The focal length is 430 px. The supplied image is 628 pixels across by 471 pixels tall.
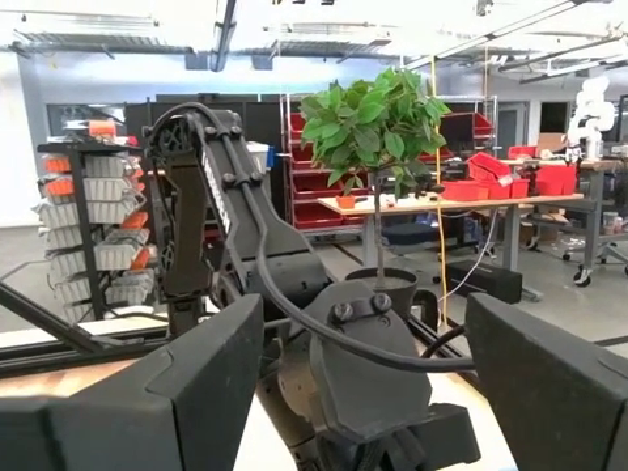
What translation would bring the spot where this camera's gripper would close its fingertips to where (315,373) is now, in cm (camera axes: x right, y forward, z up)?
(-1.1, 10.0, -4.9)

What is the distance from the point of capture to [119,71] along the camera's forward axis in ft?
15.827

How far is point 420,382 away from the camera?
0.211 metres

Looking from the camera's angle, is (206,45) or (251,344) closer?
(251,344)

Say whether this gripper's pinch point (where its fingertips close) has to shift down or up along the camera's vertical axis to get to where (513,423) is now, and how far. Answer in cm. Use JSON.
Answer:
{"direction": "down", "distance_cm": 1.9}

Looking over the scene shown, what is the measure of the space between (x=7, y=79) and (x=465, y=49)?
16.734 ft

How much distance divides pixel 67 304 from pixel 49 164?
30.64 inches

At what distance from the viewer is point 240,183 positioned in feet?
1.091

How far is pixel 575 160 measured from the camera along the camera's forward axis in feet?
9.312

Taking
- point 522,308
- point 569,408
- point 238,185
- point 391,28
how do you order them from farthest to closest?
point 391,28
point 522,308
point 238,185
point 569,408

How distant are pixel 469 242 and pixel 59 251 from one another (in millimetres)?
3048

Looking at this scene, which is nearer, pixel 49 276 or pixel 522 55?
pixel 49 276

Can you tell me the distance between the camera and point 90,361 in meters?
0.621

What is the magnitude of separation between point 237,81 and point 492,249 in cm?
343.8

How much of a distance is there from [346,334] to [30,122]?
5.647 meters

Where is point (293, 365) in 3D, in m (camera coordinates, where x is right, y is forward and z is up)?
(-0.011, 0.239, -0.073)

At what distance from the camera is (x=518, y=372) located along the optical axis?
81 millimetres

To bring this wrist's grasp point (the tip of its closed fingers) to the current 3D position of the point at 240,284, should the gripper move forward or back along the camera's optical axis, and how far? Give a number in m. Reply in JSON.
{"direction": "forward", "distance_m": 0.166}

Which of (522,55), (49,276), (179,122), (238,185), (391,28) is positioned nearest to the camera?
(238,185)

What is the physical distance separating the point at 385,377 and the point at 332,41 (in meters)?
5.047

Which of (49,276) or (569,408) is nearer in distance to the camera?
(569,408)

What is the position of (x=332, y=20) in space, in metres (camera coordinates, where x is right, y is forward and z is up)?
(0.203, 4.516, 2.294)

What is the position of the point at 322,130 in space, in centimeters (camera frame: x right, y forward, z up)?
(1.1, 55.5, 13.7)

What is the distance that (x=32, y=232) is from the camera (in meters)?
5.049

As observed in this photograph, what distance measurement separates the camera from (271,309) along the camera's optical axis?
257 millimetres

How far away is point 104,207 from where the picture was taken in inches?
93.58

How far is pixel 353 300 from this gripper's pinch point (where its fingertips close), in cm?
11.3
